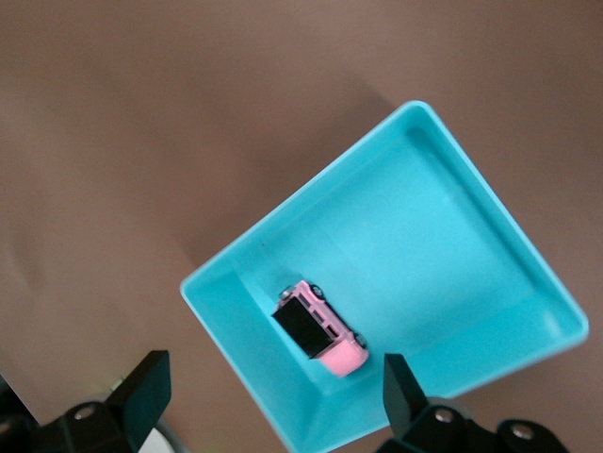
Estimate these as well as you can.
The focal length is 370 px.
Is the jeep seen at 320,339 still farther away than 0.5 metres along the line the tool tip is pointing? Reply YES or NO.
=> NO
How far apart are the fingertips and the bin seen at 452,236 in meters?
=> 0.297 metres
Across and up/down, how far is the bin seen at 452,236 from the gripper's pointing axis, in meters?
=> 0.176 metres right, 0.023 metres up
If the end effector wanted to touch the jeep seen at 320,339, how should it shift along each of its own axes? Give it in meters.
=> 0.032 metres right, 0.094 metres down, 0.238 metres forward
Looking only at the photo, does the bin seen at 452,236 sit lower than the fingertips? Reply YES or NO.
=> NO
